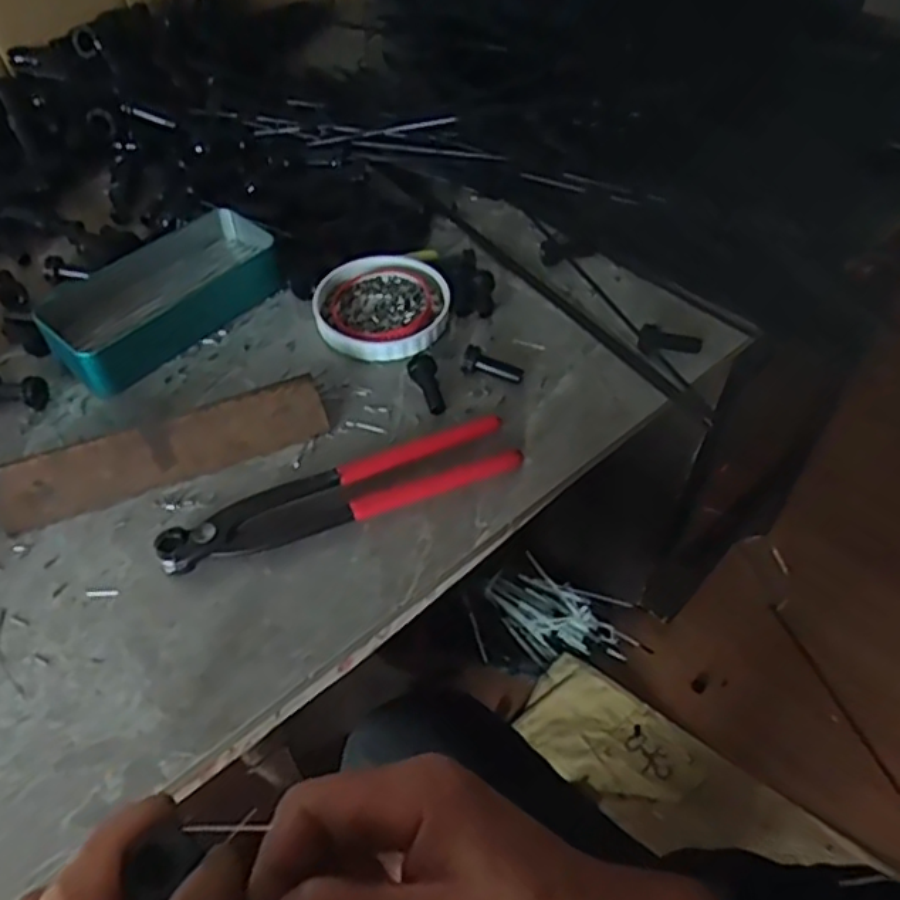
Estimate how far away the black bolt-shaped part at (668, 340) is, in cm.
50.3
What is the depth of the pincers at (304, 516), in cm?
43.4
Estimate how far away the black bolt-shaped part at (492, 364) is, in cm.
49.4
